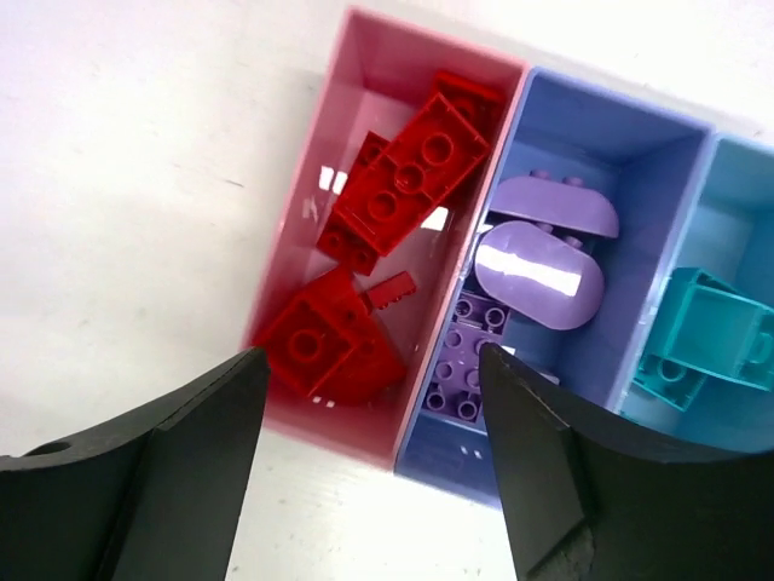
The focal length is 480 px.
Which way in the image, up or down, should the robot move the pink container seen at [385, 63] to put it at the purple-blue bin seen at [633, 156]?
down
With respect to the pink container seen at [385, 63], is the purple-blue bin seen at [633, 156] on the right or the left as seen in the photo?
right
